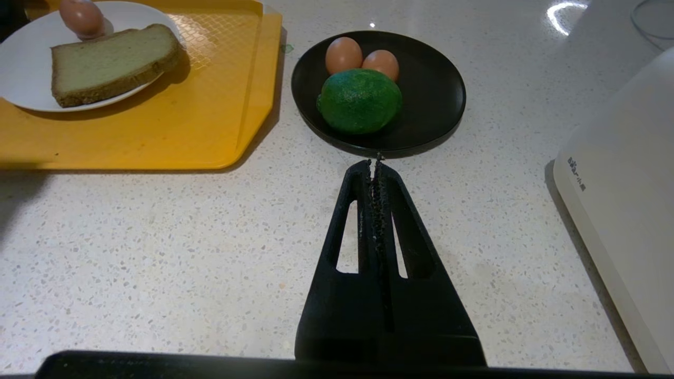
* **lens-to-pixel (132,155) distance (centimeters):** 34.4
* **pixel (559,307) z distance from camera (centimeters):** 28.6
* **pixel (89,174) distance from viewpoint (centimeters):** 33.0
